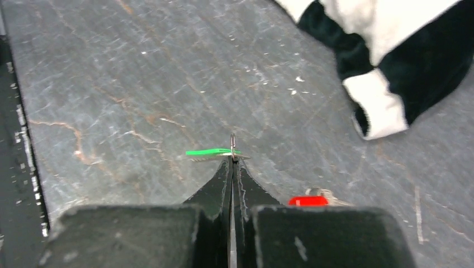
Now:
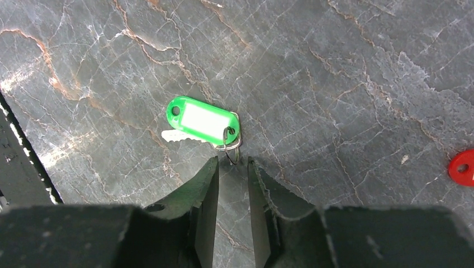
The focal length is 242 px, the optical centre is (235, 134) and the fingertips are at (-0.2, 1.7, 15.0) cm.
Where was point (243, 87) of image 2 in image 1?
[191, 164]
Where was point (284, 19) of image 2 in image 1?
[213, 135]
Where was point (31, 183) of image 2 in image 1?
[30, 220]
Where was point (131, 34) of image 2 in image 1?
[134, 133]
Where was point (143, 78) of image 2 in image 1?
[136, 155]
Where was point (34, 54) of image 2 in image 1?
[69, 137]
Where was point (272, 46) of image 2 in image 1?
[207, 146]
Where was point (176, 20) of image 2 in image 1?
[160, 130]
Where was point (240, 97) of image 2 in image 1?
[188, 169]
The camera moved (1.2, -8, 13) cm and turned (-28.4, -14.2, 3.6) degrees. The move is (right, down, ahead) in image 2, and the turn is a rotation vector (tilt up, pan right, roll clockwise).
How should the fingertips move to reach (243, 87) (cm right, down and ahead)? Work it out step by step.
Same point in image 1: (191, 164)
Lens distortion: small
Without the rotation = (191, 164) rotated by (28.4, 14.2, -3.6) degrees = (250, 40)
Parallax in y = 40 - 87 = -47 px
Pixels from centre = 40 - 134 = -94 px
Depth = (focal length * move down - pixels from centre * move ahead) / parallax = (242 * (-8) - (-94) * 13) / (-47) = (-1936 - (-1222)) / (-47) = -714 / (-47) = 15.2 cm
Right of the camera = (x - centre x) * depth / focal length = (243 - 235) * 15.2 / 242 = 0.5 cm
Down from the camera = (y - centre y) * depth / focal length = (87 - 134) * 15.2 / 242 = -3.0 cm
From the fingertips = (right, down, depth) - fingertips = (0.5, -3.0, 15.2) - (-0.2, 1.7, 15.0) = (0.7, -4.7, 0.2) cm
Between the fingers? no
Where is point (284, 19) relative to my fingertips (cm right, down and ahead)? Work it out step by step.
Same point in image 1: (213, 135)
Lens distortion: small
Without the rotation = (213, 135) rotated by (28.4, 14.2, -3.6) degrees = (272, 3)
Parallax in y = 3 - 19 = -16 px
Pixels from centre = 3 - 134 = -131 px
Depth = (focal length * move down - pixels from centre * move ahead) / parallax = (242 * (-8) - (-131) * 13) / (-16) = (-1936 - (-1703)) / (-16) = -233 / (-16) = 14.6 cm
Right of the camera = (x - centre x) * depth / focal length = (284 - 235) * 14.6 / 242 = 3.0 cm
Down from the camera = (y - centre y) * depth / focal length = (19 - 134) * 14.6 / 242 = -6.9 cm
From the fingertips = (right, down, depth) - fingertips = (3.0, -6.9, 14.6) - (-0.2, 1.7, 15.0) = (3.2, -8.6, -0.4) cm
Between the fingers? no
